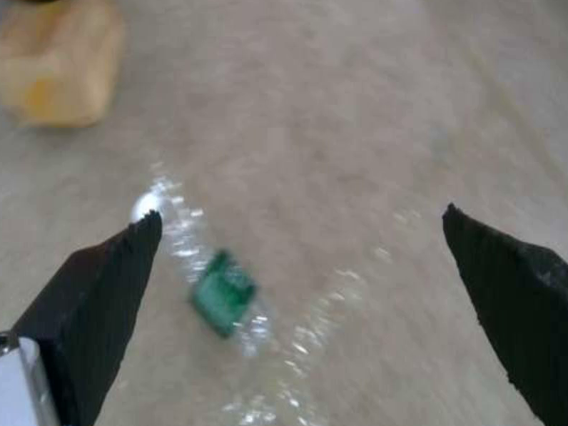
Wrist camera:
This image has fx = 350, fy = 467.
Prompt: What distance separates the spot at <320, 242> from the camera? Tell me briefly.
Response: 19.0 inches, roughly.

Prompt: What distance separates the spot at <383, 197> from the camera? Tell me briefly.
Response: 21.2 inches, roughly.

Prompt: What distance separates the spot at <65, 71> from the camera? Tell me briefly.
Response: 14.8 inches, roughly.

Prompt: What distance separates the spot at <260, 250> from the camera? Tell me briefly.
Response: 17.8 inches, roughly.

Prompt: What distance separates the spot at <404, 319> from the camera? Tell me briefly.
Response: 18.9 inches, roughly.

